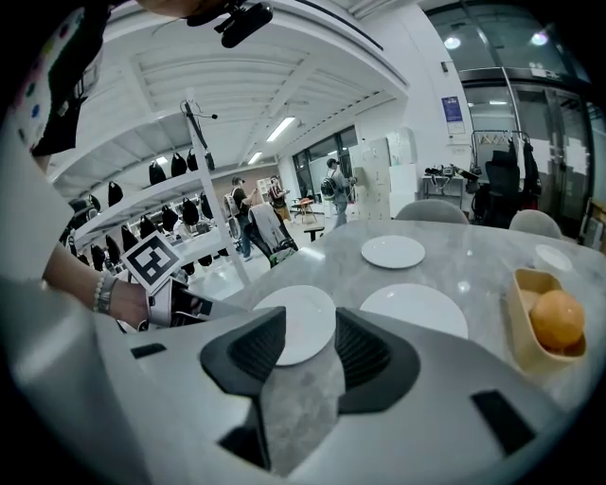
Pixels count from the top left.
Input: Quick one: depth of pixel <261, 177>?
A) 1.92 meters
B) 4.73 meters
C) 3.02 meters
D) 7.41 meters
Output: B
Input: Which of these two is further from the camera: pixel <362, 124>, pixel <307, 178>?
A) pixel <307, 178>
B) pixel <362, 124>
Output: A
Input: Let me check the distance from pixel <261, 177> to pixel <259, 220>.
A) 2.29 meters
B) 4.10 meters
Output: B
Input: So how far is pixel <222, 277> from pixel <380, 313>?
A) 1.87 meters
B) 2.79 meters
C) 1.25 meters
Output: C
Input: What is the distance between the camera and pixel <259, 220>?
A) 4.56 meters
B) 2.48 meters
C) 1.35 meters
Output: C
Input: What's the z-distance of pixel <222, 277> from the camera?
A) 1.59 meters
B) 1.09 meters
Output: B
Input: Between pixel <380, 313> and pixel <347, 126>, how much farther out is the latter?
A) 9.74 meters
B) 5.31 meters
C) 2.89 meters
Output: C
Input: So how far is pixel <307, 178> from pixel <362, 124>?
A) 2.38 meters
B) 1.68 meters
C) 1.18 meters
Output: A
